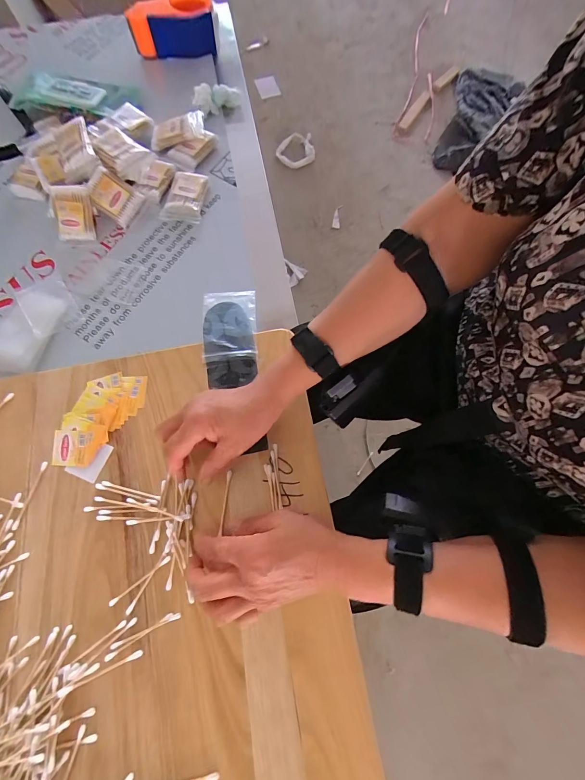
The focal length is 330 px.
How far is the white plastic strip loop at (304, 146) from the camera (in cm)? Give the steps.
Edge pixels: (275, 151), (315, 151)
True span ≈ 14.7 cm
Span in pixels = 315 - 275 = 40 px
Distance = focal length · true span / span in pixels = 330 · 14.7 / 40 = 121.3 cm
